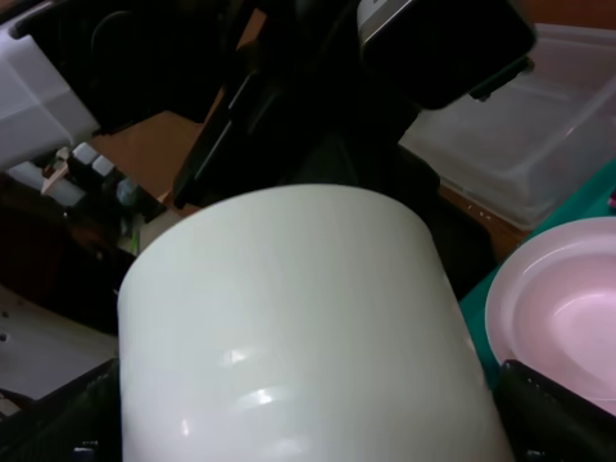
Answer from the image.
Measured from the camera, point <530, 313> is 37.9 centimeters away.
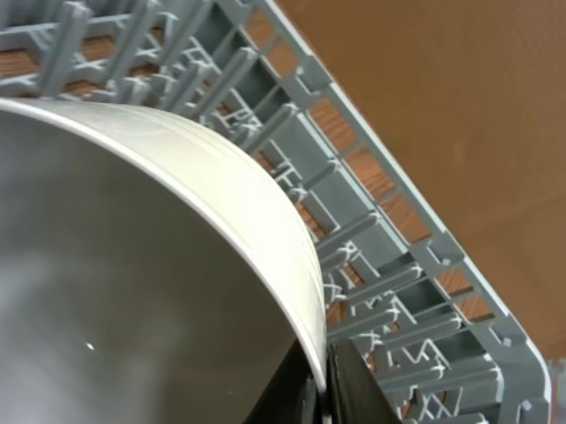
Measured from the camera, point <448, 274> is 37.1 centimeters away.
